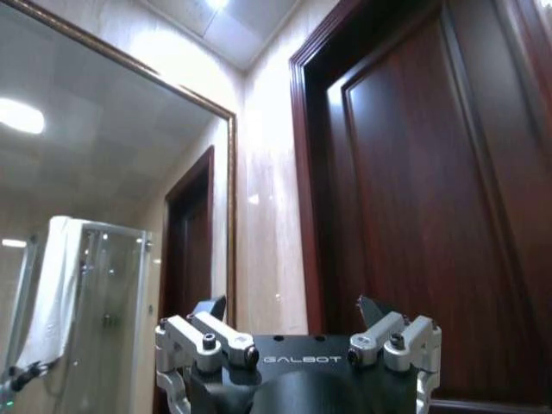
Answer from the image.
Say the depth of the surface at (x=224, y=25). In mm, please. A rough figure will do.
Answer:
1389
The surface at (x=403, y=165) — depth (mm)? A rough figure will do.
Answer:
932
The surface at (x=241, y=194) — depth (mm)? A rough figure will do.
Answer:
1398
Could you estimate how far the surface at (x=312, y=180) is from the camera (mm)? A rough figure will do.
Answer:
1097
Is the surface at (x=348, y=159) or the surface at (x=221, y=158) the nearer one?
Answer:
surface at (x=348, y=159)
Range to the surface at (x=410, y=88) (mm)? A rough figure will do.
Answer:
957
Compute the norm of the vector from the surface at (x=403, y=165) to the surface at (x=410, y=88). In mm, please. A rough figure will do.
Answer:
204
